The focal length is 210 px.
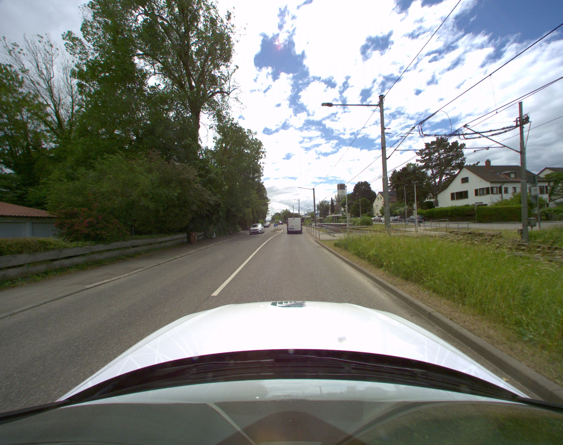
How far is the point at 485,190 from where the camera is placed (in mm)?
35726

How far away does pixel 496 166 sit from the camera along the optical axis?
39241 mm

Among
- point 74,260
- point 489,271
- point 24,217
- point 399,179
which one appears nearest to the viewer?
point 489,271

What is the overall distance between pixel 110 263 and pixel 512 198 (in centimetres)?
4736

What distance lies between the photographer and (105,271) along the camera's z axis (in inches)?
283

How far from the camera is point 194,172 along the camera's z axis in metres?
12.8

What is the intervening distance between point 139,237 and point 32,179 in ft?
70.3

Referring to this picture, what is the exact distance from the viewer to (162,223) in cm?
1320

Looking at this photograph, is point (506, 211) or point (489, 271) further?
point (506, 211)

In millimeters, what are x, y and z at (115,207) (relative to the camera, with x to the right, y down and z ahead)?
(-7564, -586, 9386)

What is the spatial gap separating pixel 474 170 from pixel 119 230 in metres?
50.3

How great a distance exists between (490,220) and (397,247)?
34.1 metres

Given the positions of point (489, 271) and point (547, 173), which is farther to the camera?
point (547, 173)

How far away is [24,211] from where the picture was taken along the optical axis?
1467 centimetres

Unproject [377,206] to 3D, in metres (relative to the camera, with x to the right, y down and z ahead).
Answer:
(33.15, -5.02, 75.51)

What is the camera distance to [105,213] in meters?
9.04

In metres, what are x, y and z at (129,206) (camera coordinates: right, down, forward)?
(-7.77, -0.70, 10.49)

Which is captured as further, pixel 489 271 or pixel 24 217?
pixel 24 217

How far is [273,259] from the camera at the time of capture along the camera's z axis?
28.1ft

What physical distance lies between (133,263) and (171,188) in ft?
20.2

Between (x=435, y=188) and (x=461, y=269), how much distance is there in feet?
243

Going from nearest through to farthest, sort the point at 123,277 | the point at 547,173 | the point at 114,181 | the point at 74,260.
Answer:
the point at 123,277 → the point at 74,260 → the point at 114,181 → the point at 547,173

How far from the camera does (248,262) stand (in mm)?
7883
